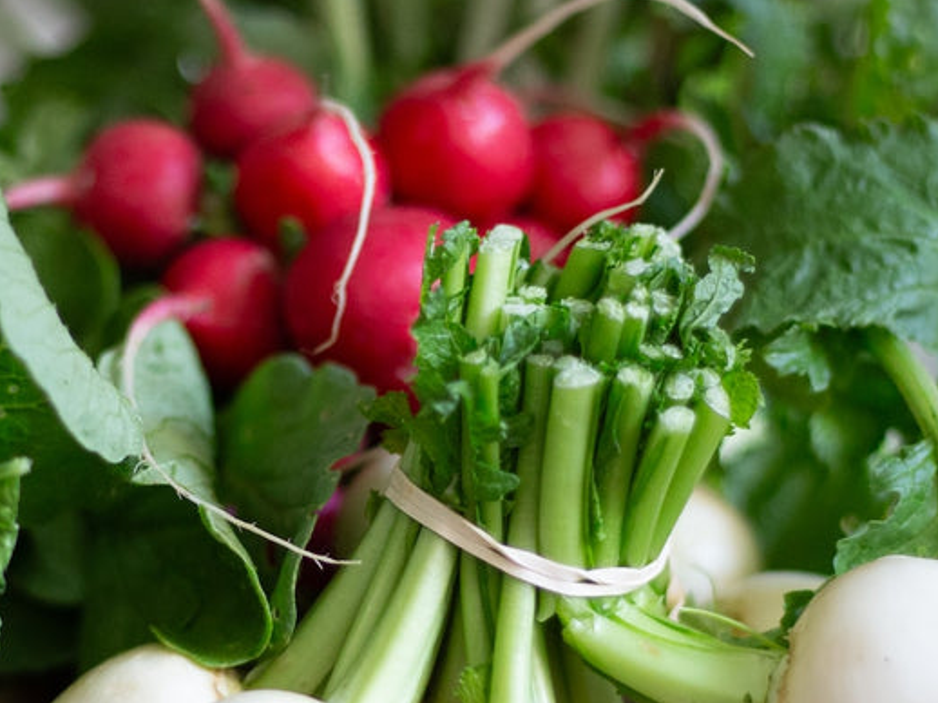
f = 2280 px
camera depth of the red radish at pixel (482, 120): 17 in
